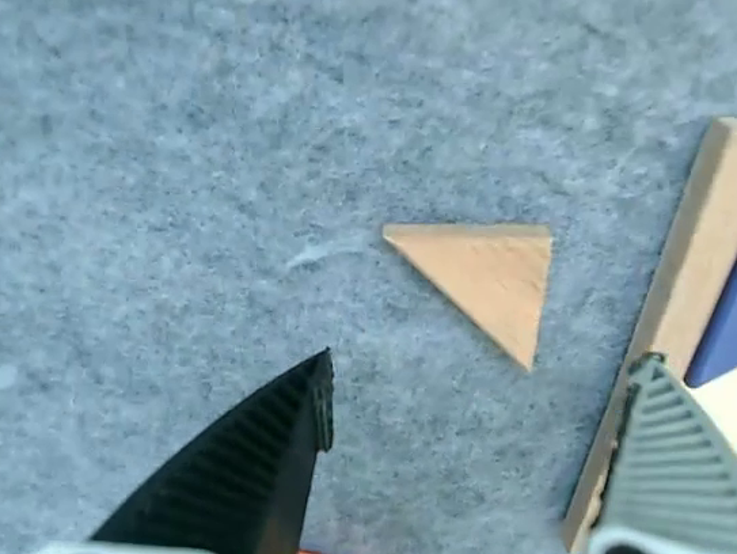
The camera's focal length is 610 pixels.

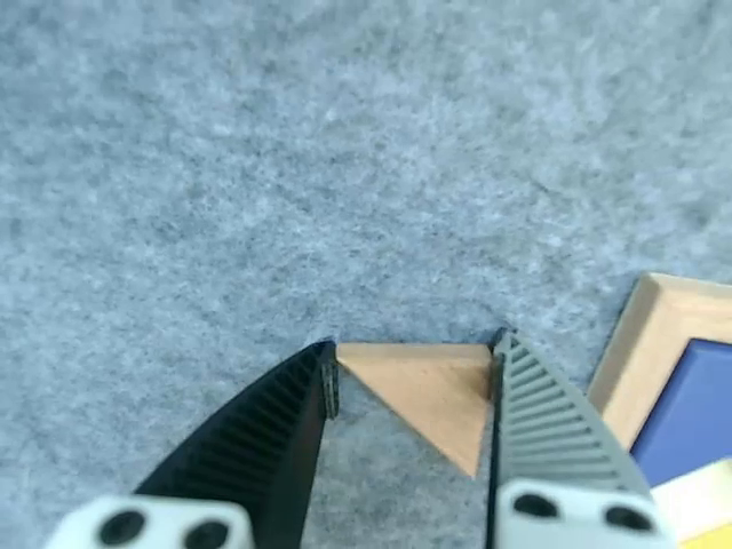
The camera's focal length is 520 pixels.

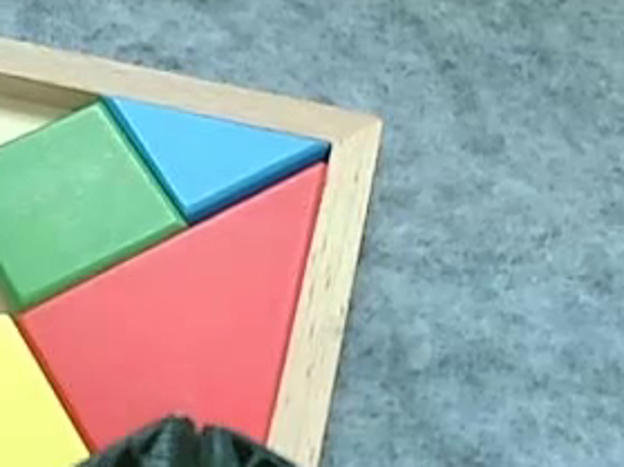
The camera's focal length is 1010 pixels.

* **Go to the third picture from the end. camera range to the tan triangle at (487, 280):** 0.128 m.
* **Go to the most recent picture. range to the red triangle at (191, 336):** 0.179 m.
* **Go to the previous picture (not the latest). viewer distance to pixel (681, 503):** 0.138 m.
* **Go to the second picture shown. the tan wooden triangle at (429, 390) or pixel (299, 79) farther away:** The tan wooden triangle at (429, 390).
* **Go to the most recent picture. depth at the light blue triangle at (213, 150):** 0.200 m.
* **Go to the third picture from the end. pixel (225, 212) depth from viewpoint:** 0.133 m.
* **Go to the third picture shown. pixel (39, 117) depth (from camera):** 0.209 m.
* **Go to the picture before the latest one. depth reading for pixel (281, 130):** 0.102 m.
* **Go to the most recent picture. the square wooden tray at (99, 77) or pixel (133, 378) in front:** Pixel (133, 378).
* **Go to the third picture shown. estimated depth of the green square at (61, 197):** 0.190 m.
